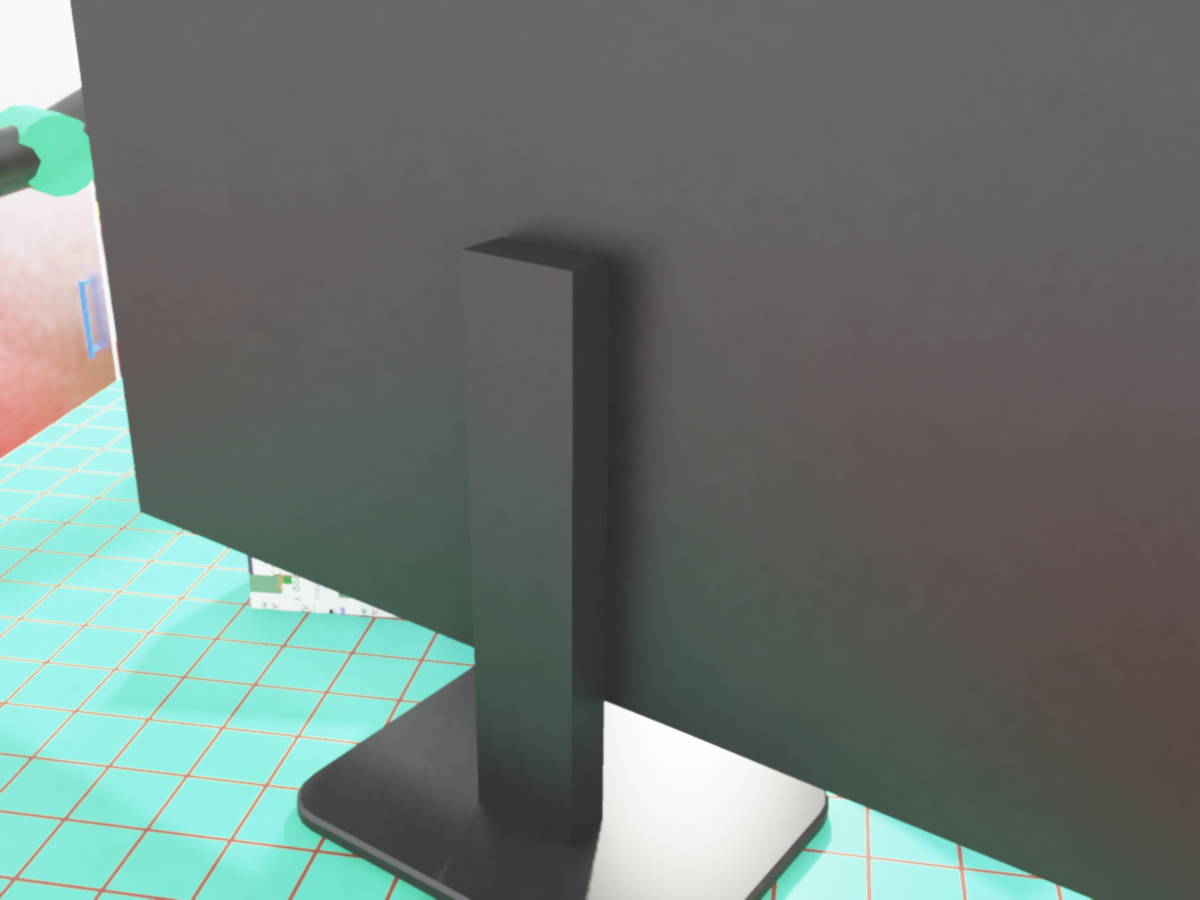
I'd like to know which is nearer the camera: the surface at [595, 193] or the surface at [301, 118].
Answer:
The surface at [595, 193]
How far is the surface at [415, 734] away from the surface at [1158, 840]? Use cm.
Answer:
About 36.5 cm
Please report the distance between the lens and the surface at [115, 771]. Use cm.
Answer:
About 67.2 cm
